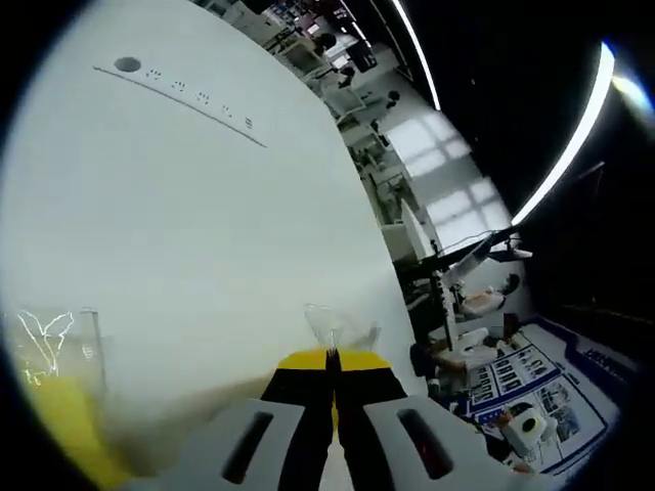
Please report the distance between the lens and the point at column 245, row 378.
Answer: 13.3 centimeters.
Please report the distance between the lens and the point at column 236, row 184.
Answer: 21.1 centimeters.
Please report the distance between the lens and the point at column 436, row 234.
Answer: 419.8 centimeters.
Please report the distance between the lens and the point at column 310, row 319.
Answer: 23.0 centimeters.
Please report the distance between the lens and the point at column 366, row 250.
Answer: 47.5 centimeters.
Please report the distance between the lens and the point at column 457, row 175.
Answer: 408.6 centimeters.
